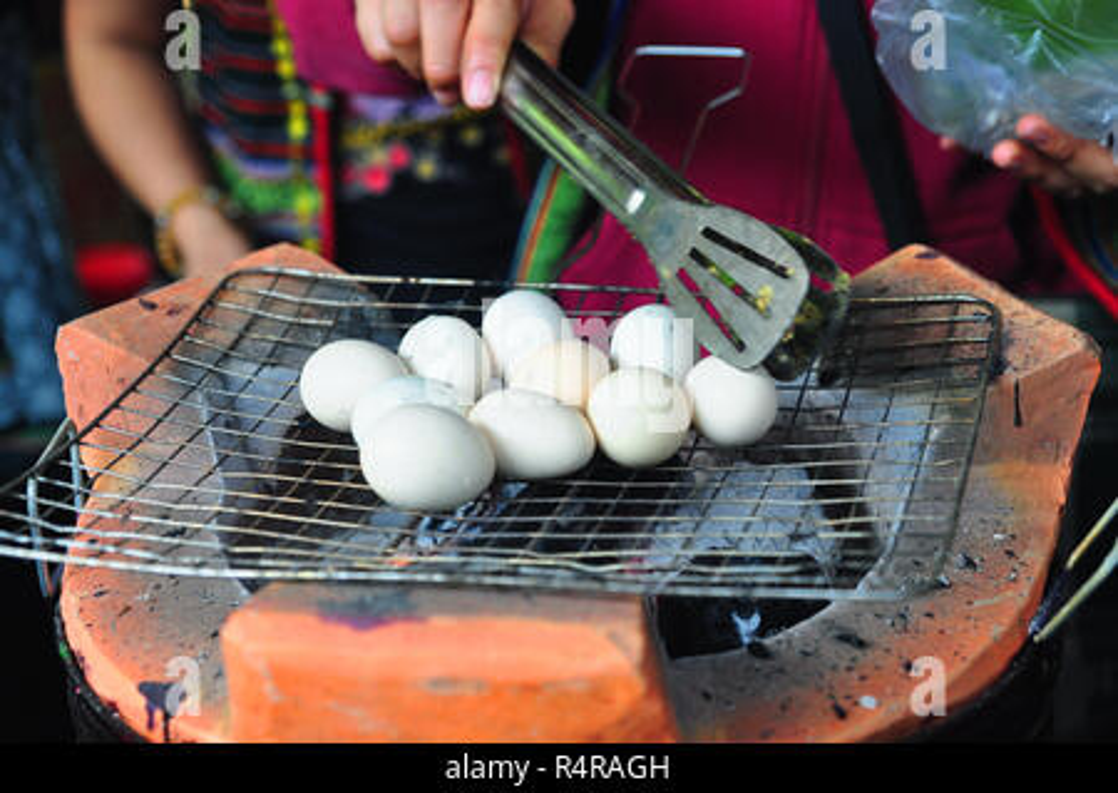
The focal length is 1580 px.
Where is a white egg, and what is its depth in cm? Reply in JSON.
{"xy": [426, 458], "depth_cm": 58.2}
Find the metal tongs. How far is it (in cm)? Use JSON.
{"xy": [684, 229], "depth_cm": 61.1}
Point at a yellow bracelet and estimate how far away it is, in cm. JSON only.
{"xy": [172, 212], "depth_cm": 98.5}
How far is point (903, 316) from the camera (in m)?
0.679
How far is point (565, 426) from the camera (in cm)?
61.5
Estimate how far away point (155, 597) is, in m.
0.585
